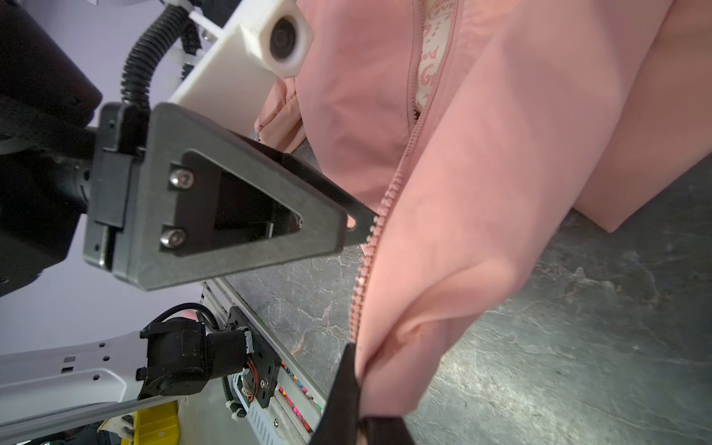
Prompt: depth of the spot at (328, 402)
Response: About 0.066 m from the camera.

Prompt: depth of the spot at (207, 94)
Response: About 0.125 m from the camera.

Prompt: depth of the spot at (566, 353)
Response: About 0.156 m from the camera.

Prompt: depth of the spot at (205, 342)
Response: About 0.381 m from the camera.

